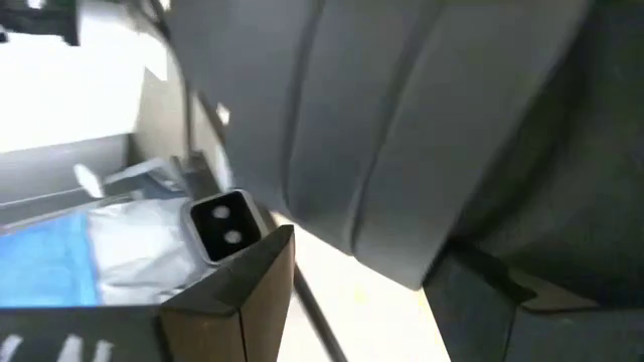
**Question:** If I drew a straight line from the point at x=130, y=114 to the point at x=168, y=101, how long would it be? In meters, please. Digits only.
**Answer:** 0.68

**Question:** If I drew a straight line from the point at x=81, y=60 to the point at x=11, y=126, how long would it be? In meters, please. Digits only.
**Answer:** 0.68

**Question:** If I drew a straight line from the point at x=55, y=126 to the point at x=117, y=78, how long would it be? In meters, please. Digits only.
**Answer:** 0.59

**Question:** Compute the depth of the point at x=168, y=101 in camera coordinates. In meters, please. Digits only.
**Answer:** 2.49

